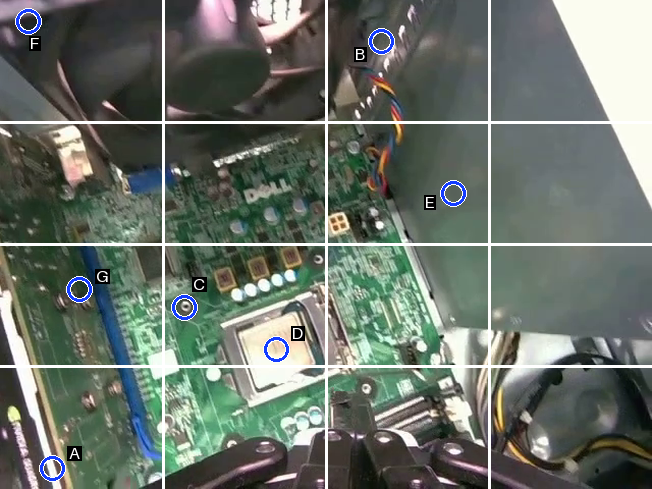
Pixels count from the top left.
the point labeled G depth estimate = 18.2 cm
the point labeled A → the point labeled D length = 10.4 cm
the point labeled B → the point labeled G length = 18.3 cm
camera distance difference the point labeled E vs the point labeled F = 9.9 cm
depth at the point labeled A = 13.1 cm
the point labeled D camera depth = 21.0 cm
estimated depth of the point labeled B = 19.3 cm
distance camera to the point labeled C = 21.3 cm
